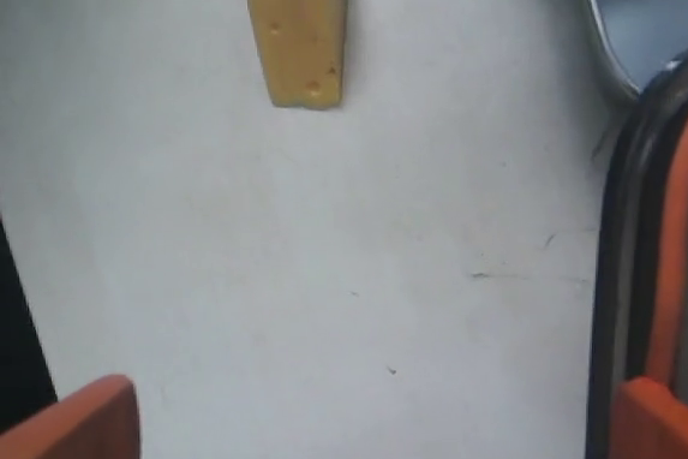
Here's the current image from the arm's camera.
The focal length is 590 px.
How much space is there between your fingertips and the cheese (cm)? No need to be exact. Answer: 18
